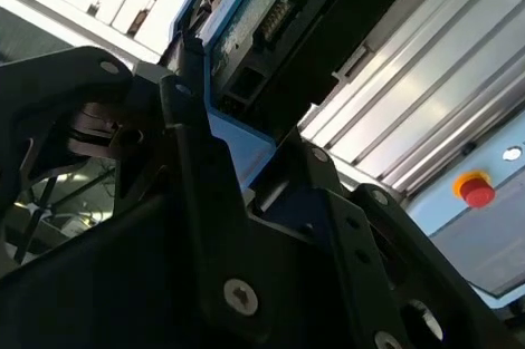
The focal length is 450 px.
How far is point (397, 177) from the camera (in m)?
0.500
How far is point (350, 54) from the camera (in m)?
0.119
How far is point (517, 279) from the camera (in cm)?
54.0
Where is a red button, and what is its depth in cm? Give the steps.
Pixel: (476, 192)
Opposite edges: (465, 181), (487, 203)
Size in the image = sqrt((487 - 465)^2 + (203 - 181)^2) = 31 px
Physical size ≈ 3.0 cm
Depth = focal length * physical size / size in the image = 450 * 3.0 / 31 = 43.5 cm
